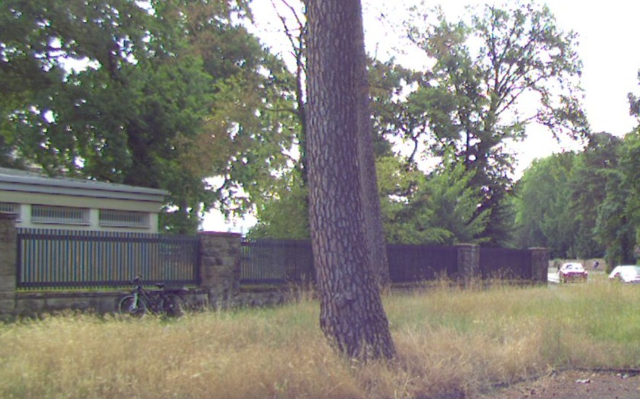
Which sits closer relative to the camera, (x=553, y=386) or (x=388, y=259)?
(x=553, y=386)

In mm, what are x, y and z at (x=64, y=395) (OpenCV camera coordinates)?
(-2347, 1769, 7613)

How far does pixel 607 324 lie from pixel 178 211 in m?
50.9

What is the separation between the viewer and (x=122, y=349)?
9.51 metres

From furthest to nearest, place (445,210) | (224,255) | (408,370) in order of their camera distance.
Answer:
(445,210) → (224,255) → (408,370)

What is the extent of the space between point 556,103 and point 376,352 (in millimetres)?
54928

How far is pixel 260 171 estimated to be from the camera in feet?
82.9

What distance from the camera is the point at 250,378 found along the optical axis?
7955mm

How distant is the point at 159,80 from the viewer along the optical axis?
34020 mm

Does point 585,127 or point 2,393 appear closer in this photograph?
point 2,393

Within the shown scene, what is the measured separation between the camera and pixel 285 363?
8.35 meters

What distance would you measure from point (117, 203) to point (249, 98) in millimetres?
6400

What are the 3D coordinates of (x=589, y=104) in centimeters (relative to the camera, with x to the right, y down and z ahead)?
(2235, -759, 6346)

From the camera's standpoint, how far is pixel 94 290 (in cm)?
1867

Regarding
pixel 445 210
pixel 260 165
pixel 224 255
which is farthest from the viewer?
pixel 445 210

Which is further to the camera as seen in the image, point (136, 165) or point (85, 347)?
point (136, 165)

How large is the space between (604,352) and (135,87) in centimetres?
2325

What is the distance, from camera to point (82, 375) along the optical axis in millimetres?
8500

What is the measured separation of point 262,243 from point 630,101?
165 ft

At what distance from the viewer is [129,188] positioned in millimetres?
29629

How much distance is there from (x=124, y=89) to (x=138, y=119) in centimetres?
183

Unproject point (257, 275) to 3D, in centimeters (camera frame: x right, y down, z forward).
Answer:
(-172, 210, 2263)

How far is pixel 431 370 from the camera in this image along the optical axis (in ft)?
28.5
